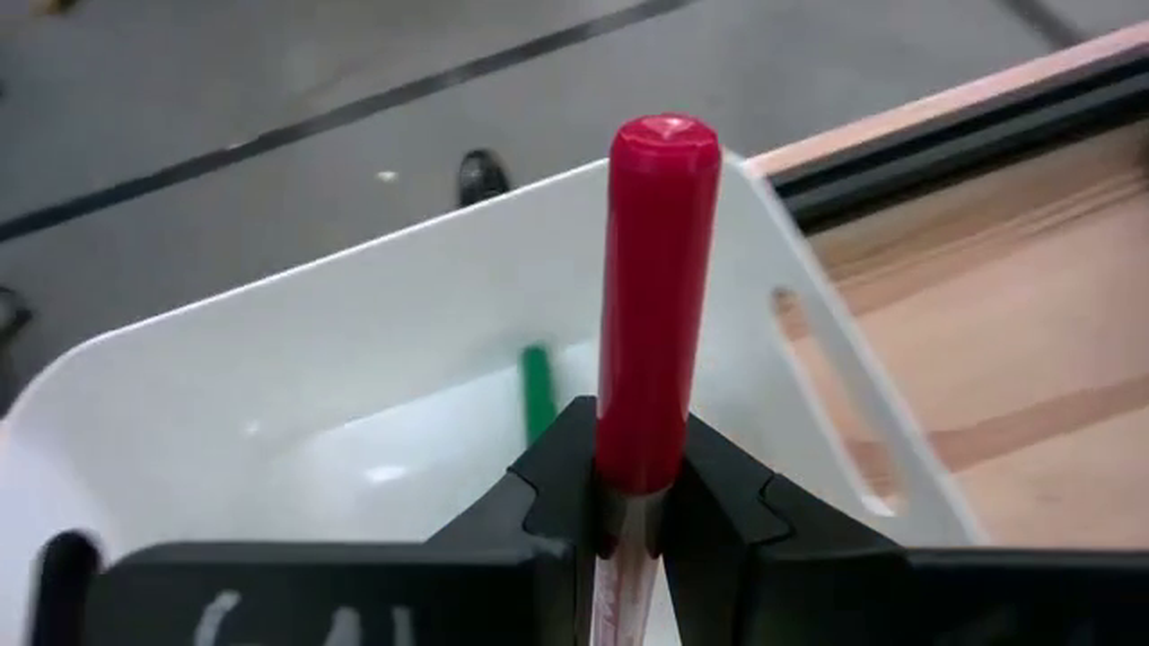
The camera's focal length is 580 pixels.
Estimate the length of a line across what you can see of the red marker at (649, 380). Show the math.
True size ≈ 1.0 cm
Opposite edges: (601, 376), (690, 384)
Apparent size = sqrt((690 - 601)^2 + (384 - 376)^2) = 89 px
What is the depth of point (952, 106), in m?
0.22
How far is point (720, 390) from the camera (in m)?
0.20
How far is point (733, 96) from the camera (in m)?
1.43
